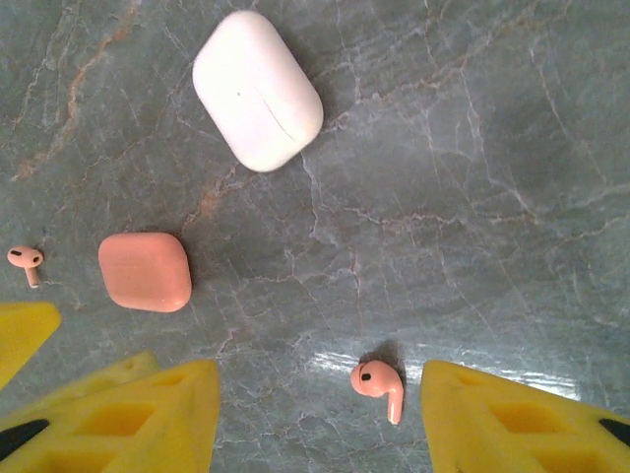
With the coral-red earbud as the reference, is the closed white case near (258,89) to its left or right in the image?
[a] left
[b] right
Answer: a
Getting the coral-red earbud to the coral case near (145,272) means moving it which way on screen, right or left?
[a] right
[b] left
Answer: b
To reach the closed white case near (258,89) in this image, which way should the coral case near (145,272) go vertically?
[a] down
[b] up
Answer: b
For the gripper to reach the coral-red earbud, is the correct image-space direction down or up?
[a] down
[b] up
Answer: a
